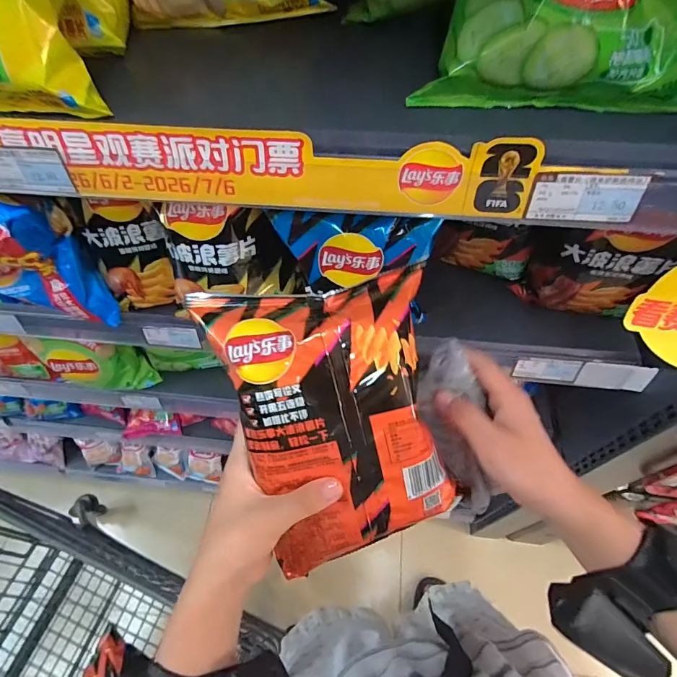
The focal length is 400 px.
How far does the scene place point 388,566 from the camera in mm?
1199

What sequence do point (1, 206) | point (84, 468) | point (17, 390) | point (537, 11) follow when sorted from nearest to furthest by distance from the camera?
point (537, 11), point (1, 206), point (17, 390), point (84, 468)

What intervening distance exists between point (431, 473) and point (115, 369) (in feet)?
1.919

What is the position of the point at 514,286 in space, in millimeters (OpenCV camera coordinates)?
(233, -69, 532)

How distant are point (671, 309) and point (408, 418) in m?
0.215

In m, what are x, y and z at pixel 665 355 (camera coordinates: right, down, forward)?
(0.247, 0.013, 0.305)

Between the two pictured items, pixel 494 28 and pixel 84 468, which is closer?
pixel 494 28

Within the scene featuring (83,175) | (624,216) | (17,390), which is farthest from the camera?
(17,390)

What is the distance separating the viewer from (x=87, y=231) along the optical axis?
444mm

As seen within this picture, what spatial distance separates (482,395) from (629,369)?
31.3 cm

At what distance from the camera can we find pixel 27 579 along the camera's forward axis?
77.6cm

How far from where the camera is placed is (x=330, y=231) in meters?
0.363

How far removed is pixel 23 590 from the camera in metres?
0.772

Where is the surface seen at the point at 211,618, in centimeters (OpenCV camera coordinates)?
(-8.1, 17.8, 25.6)

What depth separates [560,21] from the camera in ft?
0.846

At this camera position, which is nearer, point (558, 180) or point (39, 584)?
point (558, 180)

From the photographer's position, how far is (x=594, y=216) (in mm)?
302

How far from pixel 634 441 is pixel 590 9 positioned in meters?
0.488

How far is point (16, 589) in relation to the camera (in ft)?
2.504

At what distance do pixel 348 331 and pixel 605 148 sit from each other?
23.6cm

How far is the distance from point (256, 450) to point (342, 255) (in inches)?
7.67

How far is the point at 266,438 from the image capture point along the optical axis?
0.263 metres

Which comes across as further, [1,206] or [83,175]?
[1,206]
